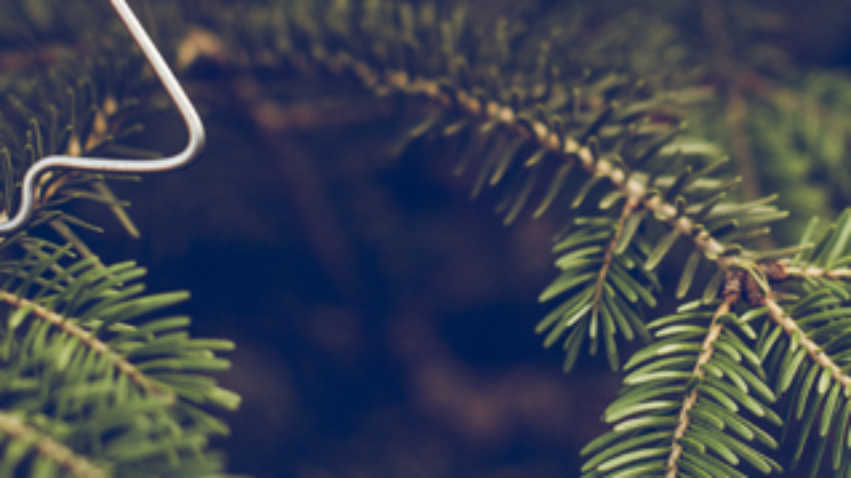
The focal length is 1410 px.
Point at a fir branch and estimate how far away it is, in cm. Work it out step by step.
Pixel: (508, 113)
Edge pixels: (246, 22), (764, 220)
Size in pixels = √((764 − 246)² + (220 − 22)²) = 555 px
True size ≈ 9.8 cm
Depth = focal length × true size ÷ size in pixels = 1410 × 9.8 ÷ 555 = 24.9 cm
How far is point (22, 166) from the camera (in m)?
0.23
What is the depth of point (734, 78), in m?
0.29
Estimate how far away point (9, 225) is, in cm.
20.9
